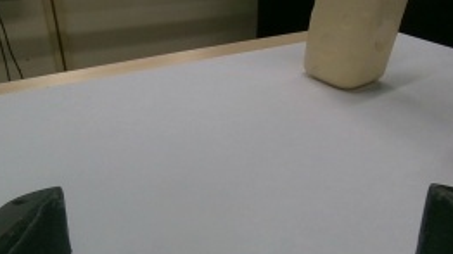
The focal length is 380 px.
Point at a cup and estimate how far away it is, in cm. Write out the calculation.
Position in the image: (357, 16)
Opposite edges: (309, 24), (392, 40)
Apparent span = √((392 − 309)² + (40 − 24)²) = 85 px
True span ≈ 9.5 cm
Distance from the camera = focal length × true span ÷ apparent span = 380 × 9.5 ÷ 85 = 42.5 cm
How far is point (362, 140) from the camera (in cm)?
35.1
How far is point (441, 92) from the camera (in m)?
0.451
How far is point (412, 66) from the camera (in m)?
0.523
